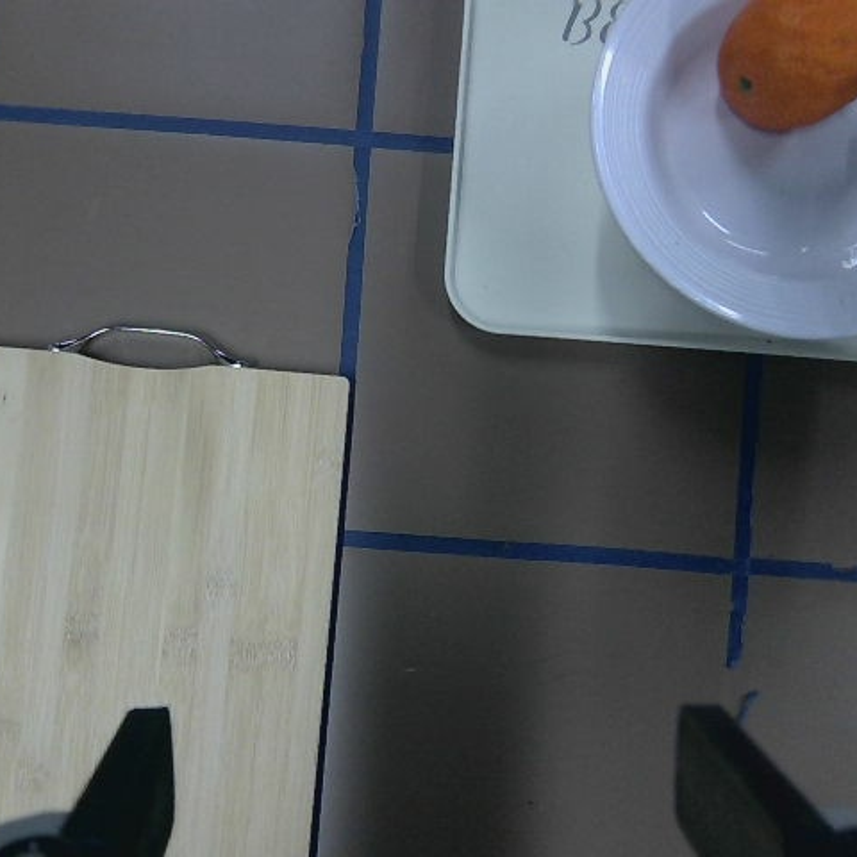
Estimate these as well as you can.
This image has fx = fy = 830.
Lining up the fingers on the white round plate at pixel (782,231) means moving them nine inches to the right and five inches up.
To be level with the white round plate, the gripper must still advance twelve inches.
